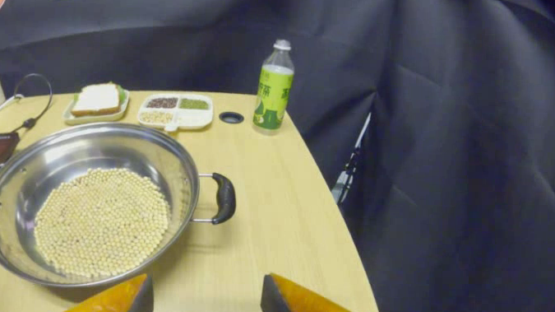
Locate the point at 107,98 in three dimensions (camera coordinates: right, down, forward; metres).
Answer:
(-0.377, -0.162, 0.504)

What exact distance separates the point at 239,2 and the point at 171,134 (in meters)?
0.508

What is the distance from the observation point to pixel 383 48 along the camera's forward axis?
32.45 inches

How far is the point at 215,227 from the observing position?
321 millimetres

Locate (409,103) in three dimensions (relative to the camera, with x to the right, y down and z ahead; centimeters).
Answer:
(43.2, -19.3, 76.5)

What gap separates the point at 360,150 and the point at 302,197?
0.715 meters

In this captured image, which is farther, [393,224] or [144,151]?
[393,224]

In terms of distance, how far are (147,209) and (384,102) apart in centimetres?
83.6

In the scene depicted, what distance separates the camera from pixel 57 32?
0.517 m

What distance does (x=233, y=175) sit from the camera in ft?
1.374

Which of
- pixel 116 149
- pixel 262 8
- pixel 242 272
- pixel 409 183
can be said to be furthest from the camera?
pixel 409 183

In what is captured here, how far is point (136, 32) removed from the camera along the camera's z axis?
624mm

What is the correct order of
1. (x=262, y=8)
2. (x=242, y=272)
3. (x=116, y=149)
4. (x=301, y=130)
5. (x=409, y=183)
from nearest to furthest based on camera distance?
1. (x=242, y=272)
2. (x=116, y=149)
3. (x=262, y=8)
4. (x=409, y=183)
5. (x=301, y=130)

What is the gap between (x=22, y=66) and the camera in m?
0.516

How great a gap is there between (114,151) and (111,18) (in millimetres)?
555

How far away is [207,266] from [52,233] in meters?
0.212

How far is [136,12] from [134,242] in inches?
28.14

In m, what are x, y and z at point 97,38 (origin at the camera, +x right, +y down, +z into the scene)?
(-0.500, -0.426, 0.588)

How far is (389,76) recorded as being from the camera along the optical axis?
2.727 ft

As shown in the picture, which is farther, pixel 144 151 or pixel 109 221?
pixel 144 151

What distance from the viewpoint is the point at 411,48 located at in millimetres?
723

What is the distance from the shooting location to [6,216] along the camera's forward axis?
0.188 m

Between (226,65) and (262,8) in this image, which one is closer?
(262,8)
